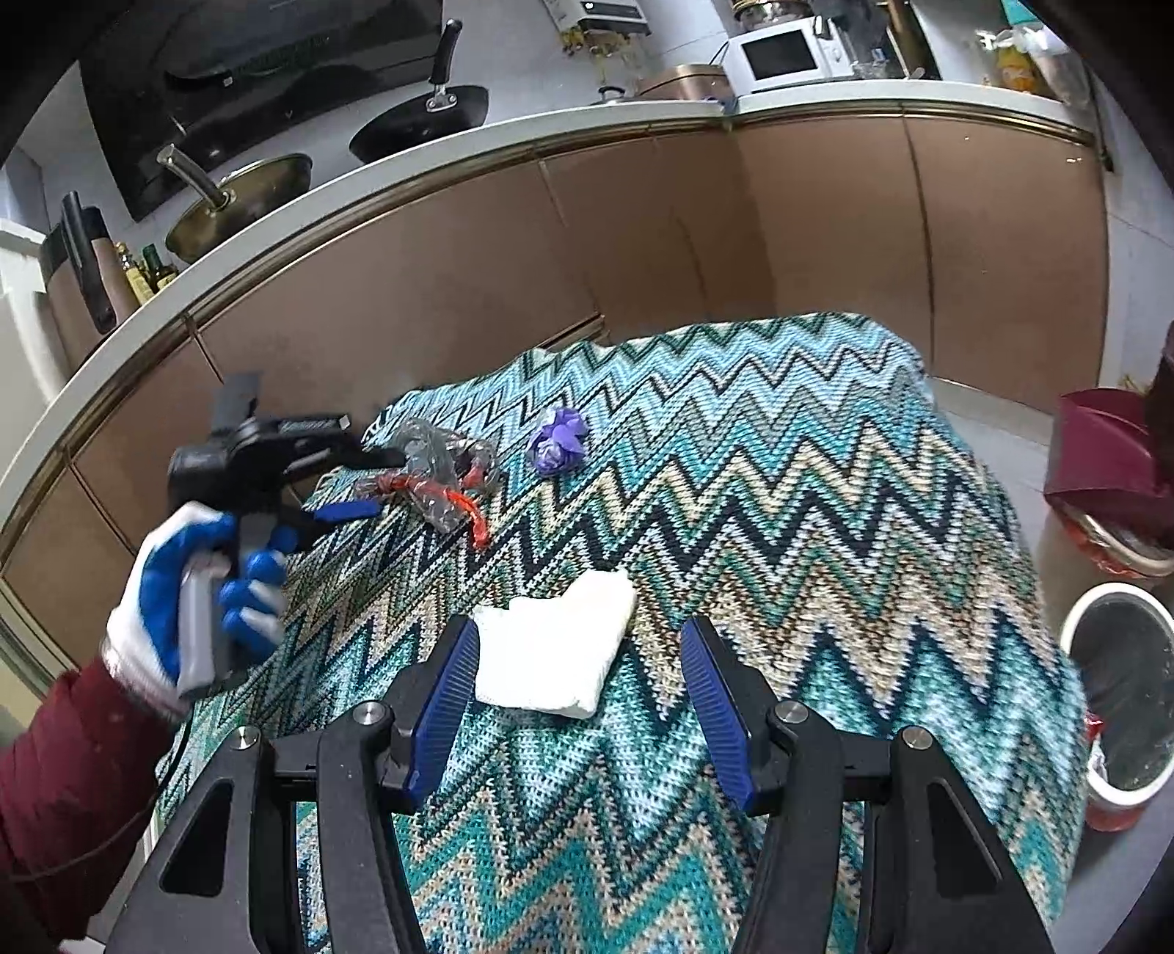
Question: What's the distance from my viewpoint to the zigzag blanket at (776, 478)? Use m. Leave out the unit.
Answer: 0.233

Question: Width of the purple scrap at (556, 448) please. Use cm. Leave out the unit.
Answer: 3.6

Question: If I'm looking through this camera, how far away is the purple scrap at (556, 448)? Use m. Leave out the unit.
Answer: 0.288

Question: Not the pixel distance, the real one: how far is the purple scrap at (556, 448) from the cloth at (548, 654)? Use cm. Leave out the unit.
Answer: 14.7

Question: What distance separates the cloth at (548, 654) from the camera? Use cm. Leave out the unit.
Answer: 18.0

